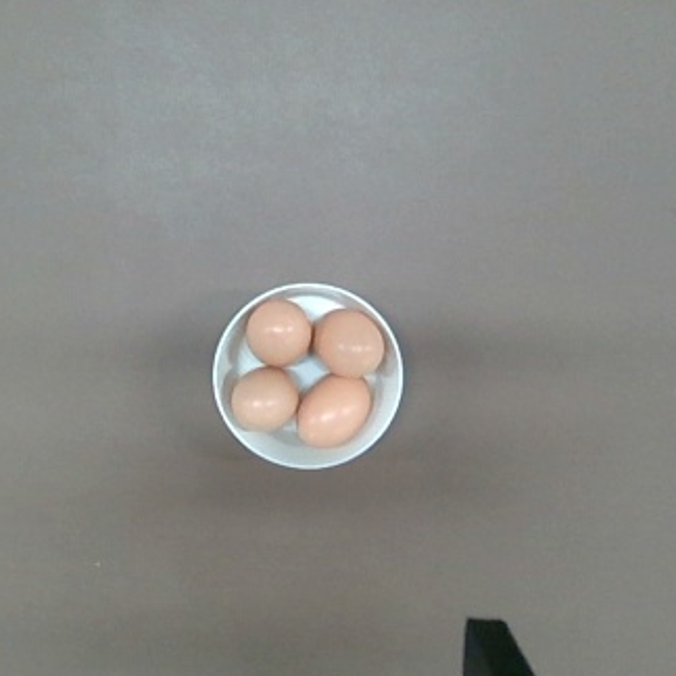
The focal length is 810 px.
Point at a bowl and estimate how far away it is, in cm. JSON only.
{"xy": [278, 447], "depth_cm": 52.8}
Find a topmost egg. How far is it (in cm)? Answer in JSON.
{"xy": [278, 328], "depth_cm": 49.9}
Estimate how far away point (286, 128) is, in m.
0.529
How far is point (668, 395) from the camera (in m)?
0.558
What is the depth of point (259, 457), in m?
0.569
